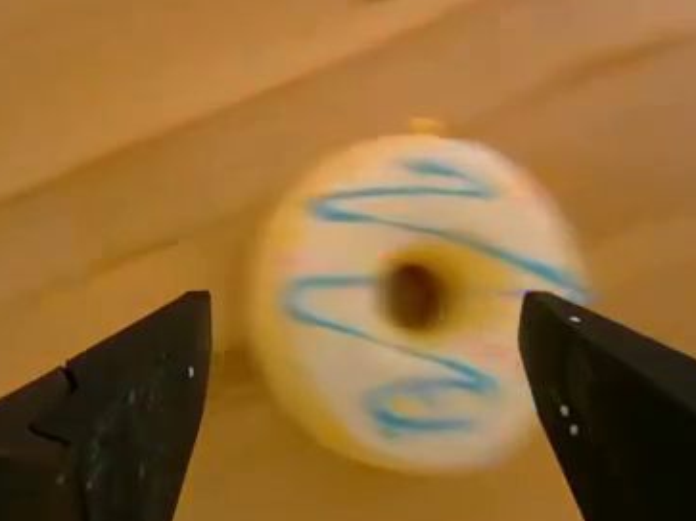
Before approaching the white-iced donut at (420, 213), the arm must first move 2.1 cm right and 0.3 cm up.
Depth-wise, along the approach, the white-iced donut at (420, 213) lies in front of the fingers by 4.6 cm.
